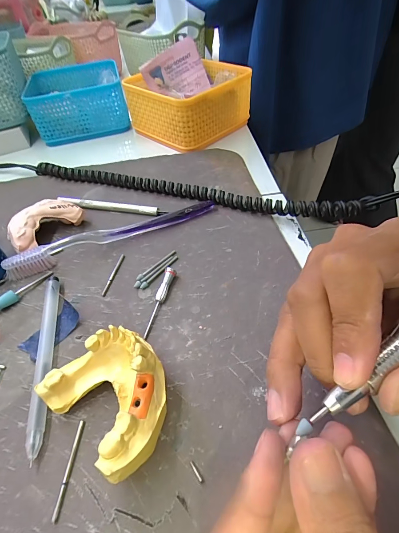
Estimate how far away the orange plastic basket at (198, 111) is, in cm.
41.3
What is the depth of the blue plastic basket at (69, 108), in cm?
45.3
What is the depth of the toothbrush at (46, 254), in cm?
26.7
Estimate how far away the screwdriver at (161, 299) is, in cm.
22.0
